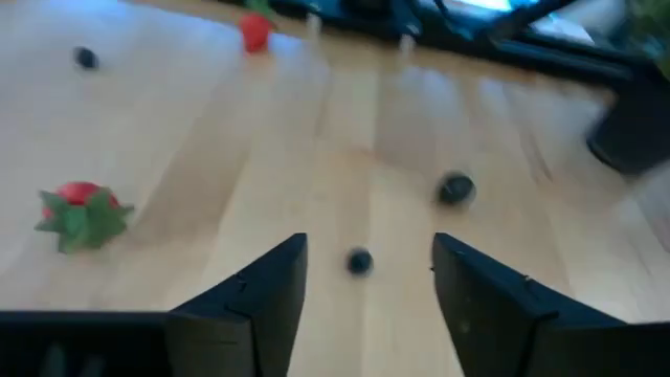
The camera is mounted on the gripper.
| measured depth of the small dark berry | 20 cm |
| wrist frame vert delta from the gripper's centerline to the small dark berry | down 5 cm |
